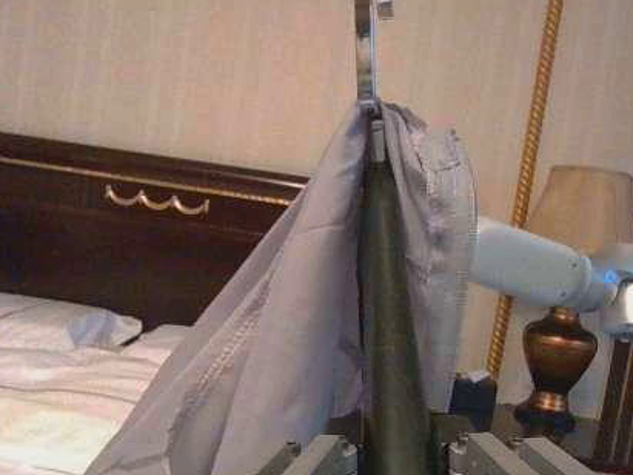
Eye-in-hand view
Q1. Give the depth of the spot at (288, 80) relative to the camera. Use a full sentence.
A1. The distance between the lens and the spot at (288, 80) is 80.0 in.

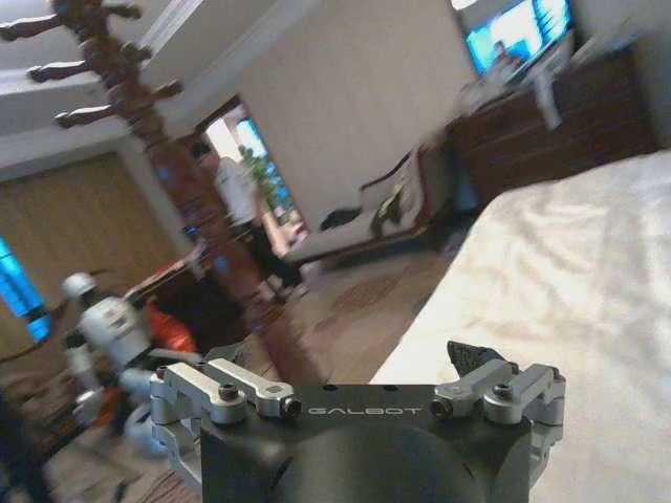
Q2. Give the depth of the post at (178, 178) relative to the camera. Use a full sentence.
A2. The distance between the lens and the post at (178, 178) is 32.8 in.

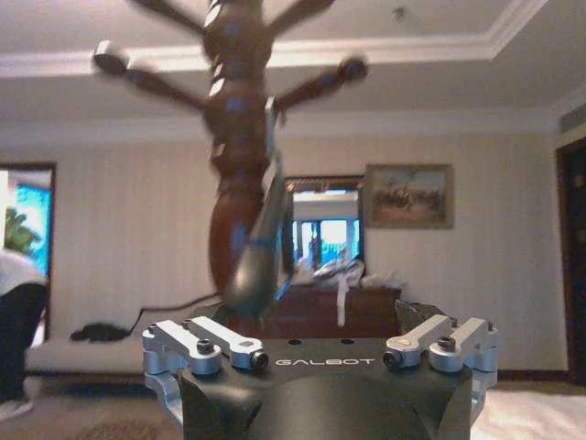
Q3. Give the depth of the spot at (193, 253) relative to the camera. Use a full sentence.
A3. The distance between the lens and the spot at (193, 253) is 139.2 in.

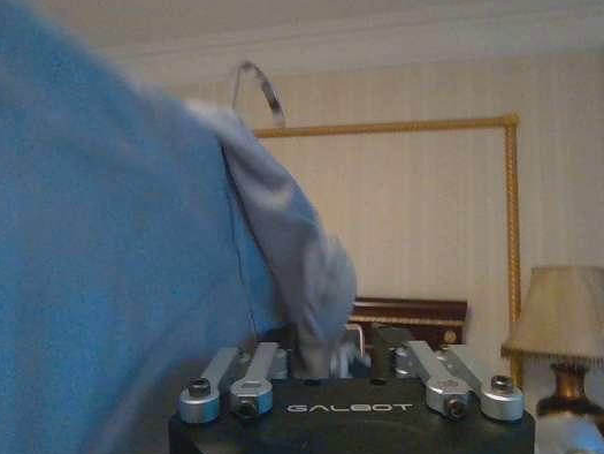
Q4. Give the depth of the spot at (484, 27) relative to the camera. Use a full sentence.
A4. The distance between the lens and the spot at (484, 27) is 79.8 in.

